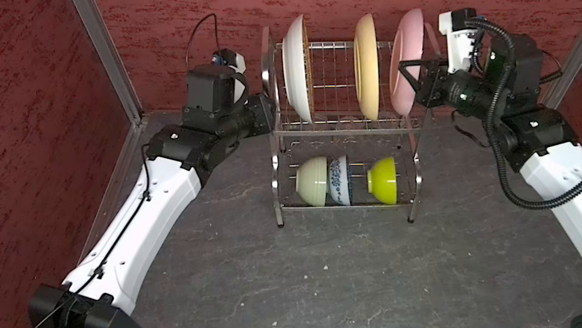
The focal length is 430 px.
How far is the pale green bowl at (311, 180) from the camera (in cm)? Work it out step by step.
Physical size ≈ 10.1 cm
Edge pixels: (311, 157), (311, 203)
Size in the image = 203 - 157 = 46 px
Depth = focal length · physical size / size in the image = 430 · 10.1 / 46 = 94.4 cm
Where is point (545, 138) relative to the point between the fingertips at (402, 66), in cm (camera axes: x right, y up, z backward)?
14.0, -13.1, 20.1
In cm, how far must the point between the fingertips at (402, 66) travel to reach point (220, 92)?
31.6
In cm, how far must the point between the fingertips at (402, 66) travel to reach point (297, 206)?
39.8
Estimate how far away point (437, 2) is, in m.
0.98
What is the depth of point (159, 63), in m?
1.14
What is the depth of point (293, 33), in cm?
74.0
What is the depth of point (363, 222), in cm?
101.5
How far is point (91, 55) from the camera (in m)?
1.04
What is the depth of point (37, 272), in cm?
85.1
